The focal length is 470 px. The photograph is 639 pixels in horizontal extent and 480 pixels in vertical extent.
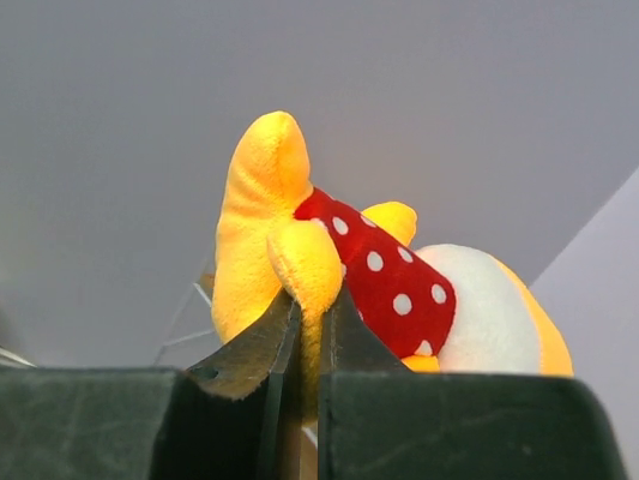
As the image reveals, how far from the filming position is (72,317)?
704mm

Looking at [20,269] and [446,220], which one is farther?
[20,269]

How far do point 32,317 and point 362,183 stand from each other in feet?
1.754

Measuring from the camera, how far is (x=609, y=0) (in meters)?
0.449

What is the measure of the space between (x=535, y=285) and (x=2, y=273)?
731 mm

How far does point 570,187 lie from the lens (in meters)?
0.540

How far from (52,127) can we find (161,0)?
209 mm

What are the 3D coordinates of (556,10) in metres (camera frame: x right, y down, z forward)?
(0.239, -0.232, 0.458)

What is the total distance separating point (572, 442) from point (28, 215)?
0.723 metres

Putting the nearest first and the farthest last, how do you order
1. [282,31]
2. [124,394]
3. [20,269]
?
[124,394] → [282,31] → [20,269]

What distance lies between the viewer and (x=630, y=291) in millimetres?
454

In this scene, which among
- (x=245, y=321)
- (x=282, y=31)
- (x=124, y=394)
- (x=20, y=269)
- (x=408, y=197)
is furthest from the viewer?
(x=20, y=269)

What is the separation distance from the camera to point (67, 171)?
1.943ft

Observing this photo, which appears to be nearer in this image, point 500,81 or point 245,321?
point 245,321

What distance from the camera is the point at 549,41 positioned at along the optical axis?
47.5 cm

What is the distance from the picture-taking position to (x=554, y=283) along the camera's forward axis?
0.559m

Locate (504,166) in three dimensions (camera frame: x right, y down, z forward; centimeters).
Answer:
(21.5, -8.6, 53.8)

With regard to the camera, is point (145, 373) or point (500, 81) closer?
point (145, 373)

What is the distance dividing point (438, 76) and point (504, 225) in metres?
0.198

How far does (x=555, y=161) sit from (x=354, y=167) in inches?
9.13

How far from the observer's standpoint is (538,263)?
1.930ft

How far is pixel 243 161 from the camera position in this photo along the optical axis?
0.167 m

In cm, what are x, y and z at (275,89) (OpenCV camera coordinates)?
(-5.0, -16.9, 52.5)
